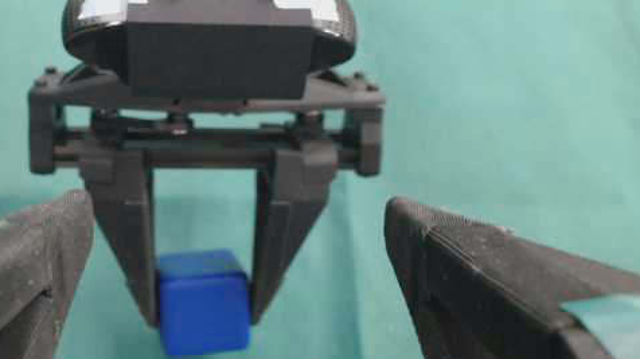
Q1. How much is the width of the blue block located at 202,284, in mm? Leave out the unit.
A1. 36

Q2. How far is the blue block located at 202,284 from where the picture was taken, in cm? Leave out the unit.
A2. 35.3

